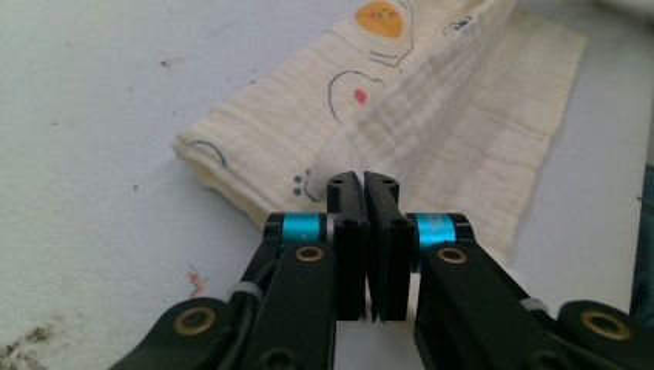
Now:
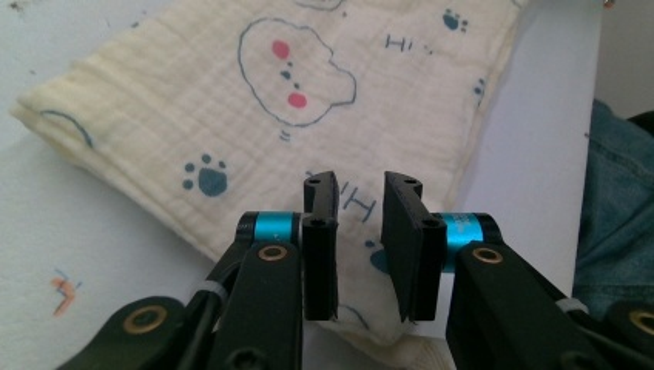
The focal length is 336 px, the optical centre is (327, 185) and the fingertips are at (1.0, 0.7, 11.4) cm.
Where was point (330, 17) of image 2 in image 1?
[394, 72]
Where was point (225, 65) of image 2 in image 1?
[319, 105]
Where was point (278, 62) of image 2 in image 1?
[358, 105]
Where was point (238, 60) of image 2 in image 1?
[328, 102]
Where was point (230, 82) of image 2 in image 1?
[324, 118]
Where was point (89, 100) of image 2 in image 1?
[224, 132]
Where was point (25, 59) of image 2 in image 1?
[169, 103]
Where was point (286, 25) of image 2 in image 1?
[363, 77]
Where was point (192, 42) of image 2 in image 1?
[294, 89]
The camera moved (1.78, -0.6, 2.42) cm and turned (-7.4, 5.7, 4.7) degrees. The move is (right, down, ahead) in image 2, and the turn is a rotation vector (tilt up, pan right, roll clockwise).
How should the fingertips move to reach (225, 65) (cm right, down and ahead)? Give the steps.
Match in image 1: (319, 105)
Lens distortion: small
Without the rotation = (319, 105) rotated by (7.4, -5.7, -4.7) degrees = (276, 59)
Parallax in x = 276 − 225 = 51 px
Pixels from centre = 276 − 327 = -51 px
Depth = (focal length × move right − pixels from centre × move ahead) / parallax = (336 × 1.78 − (-51) × 2.42) / 51 = (598.08 − (-123.42)) / 51 = 721.5 / 51 = 14.1 cm
Right of the camera = (x − centre x) × depth / focal length = (225 − 327) × 14.1 / 336 = -4.3 cm
Down from the camera = (y − centre y) × depth / focal length = (65 − 185) × 14.1 / 336 = -5.0 cm
From the fingertips = (right, down, depth) − fingertips = (-4.3, -5.0, 14.1) − (1.0, 0.7, 11.4) = (-5.3, -5.7, 2.7) cm
Would the fingertips close on that exact spot? no
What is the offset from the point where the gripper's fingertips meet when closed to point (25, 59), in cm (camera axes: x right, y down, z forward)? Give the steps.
Match in image 1: (169, 103)
Lens distortion: small
Without the rotation = (169, 103) rotated by (7.4, -5.7, -4.7) degrees = (110, 65)
Parallax in x = 110 − 25 = 85 px
Pixels from centre = 110 − 327 = -217 px
Depth = (focal length × move right − pixels from centre × move ahead) / parallax = (336 × 1.78 − (-217) × 2.42) / 85 = (598.08 − (-525.14)) / 85 = 1123.22 / 85 = 13.2 cm
Right of the camera = (x − centre x) × depth / focal length = (25 − 327) × 13.2 / 336 = -11.9 cm
Down from the camera = (y − centre y) × depth / focal length = (59 − 185) × 13.2 / 336 = -4.9 cm
From the fingertips = (right, down, depth) − fingertips = (-11.9, -4.9, 13.2) − (1.0, 0.7, 11.4) = (-12.9, -5.6, 1.8) cm
Would the fingertips close on that exact spot? no
